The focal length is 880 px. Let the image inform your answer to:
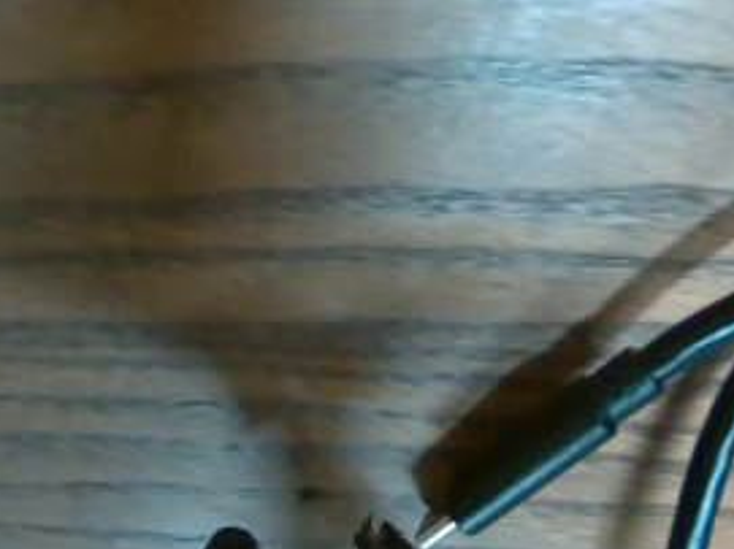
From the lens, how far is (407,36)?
10.0 cm

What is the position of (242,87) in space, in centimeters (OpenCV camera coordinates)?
(-1.4, -2.1, 10.1)

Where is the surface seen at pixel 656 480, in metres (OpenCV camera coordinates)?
(0.039, 0.028, 0.121)

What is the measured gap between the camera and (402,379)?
113mm

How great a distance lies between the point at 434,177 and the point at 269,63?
0.93 inches

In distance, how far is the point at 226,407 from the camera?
0.112 m

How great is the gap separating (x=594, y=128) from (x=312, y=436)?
52 mm

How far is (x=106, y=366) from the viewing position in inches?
4.30

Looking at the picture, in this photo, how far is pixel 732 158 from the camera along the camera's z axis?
0.354 ft

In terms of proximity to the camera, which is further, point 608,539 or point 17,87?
point 608,539

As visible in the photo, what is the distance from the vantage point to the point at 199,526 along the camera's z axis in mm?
117

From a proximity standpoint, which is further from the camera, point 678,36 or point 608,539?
point 608,539

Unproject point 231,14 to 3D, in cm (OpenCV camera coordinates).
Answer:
(-1.5, -2.9, 9.8)

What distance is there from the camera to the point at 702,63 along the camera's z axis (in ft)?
0.342

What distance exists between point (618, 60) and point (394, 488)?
0.200 ft

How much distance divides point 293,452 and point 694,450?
2.10 inches

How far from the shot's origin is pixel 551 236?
0.358 feet

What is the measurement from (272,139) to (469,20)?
2.6 cm

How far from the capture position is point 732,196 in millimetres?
109

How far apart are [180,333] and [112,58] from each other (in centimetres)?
3.4
